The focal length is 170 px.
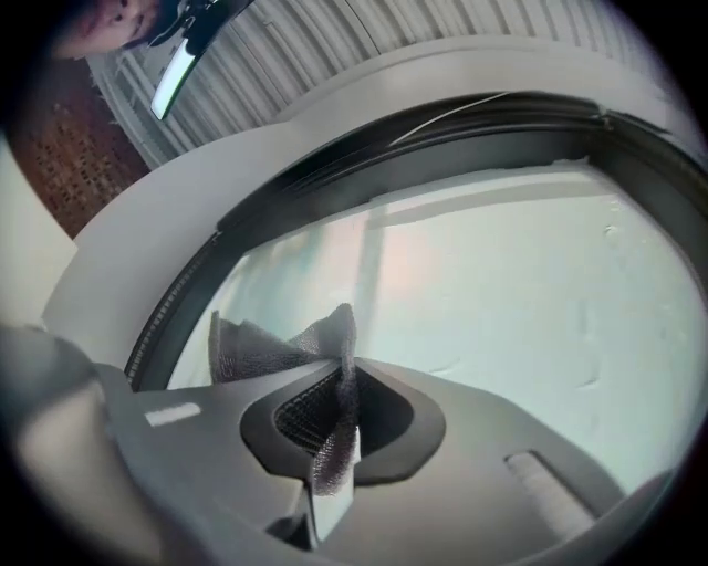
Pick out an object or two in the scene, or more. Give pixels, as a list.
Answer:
- cloth [271,346]

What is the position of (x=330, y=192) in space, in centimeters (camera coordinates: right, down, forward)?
(-4.0, -15.1, 27.1)

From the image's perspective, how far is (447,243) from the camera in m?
0.15

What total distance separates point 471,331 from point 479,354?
1.7 cm

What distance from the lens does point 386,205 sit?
24.8 centimetres

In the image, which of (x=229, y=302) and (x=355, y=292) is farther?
(x=229, y=302)

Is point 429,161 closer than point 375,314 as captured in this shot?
No

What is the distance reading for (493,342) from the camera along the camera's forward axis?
88 millimetres

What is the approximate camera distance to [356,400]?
3.71 inches

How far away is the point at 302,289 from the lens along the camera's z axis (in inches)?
8.22

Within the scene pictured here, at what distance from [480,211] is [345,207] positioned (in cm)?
21.8

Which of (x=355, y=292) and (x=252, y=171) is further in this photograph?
(x=252, y=171)

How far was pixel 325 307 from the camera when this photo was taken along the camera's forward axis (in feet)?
0.56

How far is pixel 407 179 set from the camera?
235 mm

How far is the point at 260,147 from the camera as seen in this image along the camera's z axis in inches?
23.33

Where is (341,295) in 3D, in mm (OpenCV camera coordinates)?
(-12, 17, 173)

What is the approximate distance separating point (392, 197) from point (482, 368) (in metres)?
0.26

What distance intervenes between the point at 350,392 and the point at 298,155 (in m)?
1.16
